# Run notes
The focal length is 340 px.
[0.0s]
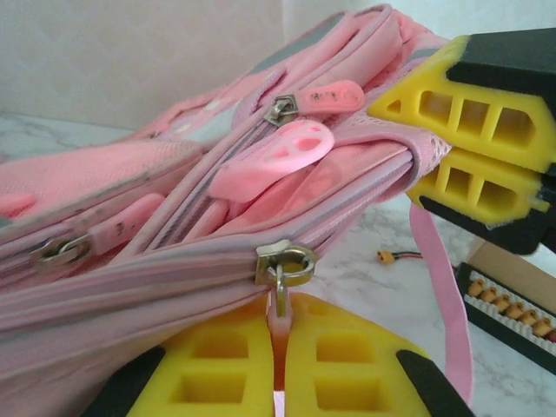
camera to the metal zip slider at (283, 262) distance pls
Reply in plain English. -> Maybe 0.073 m.
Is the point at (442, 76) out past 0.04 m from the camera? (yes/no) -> yes
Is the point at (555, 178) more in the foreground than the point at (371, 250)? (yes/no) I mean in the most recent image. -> yes
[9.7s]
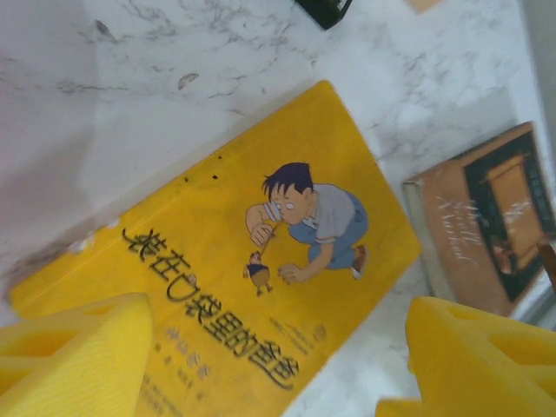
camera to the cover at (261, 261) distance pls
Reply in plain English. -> Close to 0.195 m.
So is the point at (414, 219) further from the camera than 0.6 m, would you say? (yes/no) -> no
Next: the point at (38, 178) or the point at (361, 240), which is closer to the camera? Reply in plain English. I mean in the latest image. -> Closer: the point at (38, 178)
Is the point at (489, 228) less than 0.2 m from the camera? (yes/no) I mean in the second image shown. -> no
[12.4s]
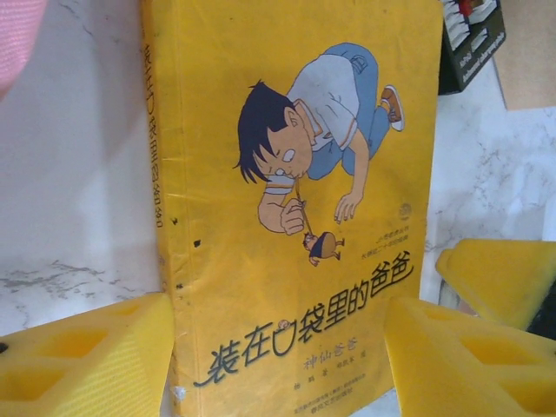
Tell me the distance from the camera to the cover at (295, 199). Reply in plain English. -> Around 0.141 m.
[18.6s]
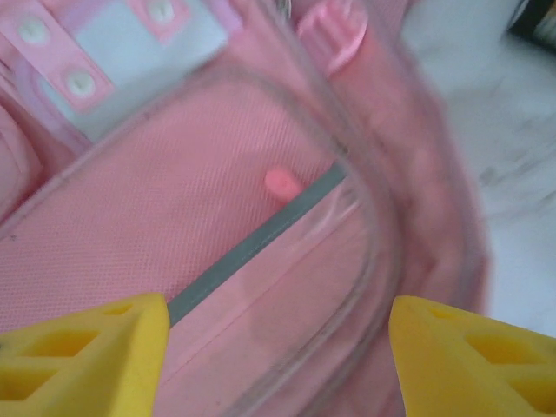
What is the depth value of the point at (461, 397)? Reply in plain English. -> I'd estimate 0.061 m.
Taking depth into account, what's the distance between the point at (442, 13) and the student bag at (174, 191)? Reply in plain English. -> ~0.243 m
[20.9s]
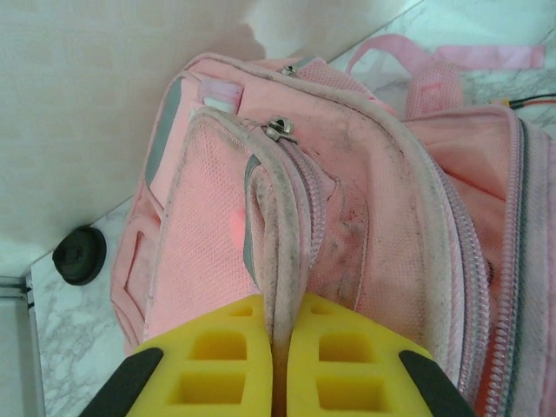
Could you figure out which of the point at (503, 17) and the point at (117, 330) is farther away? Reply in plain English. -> I think the point at (117, 330).
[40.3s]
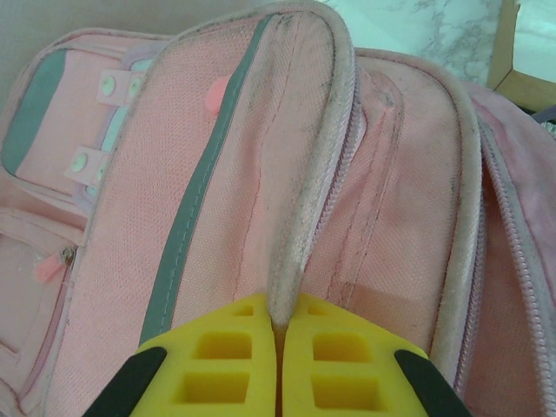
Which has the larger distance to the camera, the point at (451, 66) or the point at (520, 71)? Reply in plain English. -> The point at (451, 66) lies farther out.
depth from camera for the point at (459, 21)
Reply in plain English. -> Depth: 0.424 m.
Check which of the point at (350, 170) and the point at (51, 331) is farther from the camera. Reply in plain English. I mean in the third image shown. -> That's the point at (350, 170).
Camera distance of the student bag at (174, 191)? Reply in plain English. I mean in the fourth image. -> Maybe 0.170 m.
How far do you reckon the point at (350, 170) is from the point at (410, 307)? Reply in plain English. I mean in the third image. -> roughly 0.085 m
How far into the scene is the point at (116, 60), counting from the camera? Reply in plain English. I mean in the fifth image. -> It's 0.317 m away.
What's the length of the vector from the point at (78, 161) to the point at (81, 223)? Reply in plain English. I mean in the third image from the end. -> My estimate is 0.033 m.
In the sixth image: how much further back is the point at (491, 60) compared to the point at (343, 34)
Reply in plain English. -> Estimated 0.293 m.
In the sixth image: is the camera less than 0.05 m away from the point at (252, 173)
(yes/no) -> no
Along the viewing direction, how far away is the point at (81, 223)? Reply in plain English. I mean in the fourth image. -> Its depth is about 0.167 m.
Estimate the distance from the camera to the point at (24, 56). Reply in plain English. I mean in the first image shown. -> Its depth is about 0.409 m.
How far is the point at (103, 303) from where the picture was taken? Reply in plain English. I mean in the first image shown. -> 0.058 m.
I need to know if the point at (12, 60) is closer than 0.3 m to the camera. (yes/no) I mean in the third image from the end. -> yes
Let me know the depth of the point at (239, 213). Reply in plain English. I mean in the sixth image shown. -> Approximately 0.121 m.
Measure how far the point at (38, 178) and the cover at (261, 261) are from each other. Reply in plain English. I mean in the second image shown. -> Estimated: 0.117 m.
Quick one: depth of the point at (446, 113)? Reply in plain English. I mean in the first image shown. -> I'd estimate 0.107 m.
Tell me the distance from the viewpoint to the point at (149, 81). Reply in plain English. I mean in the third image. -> Approximately 0.109 m.
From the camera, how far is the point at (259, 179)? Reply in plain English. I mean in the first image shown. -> About 0.096 m.
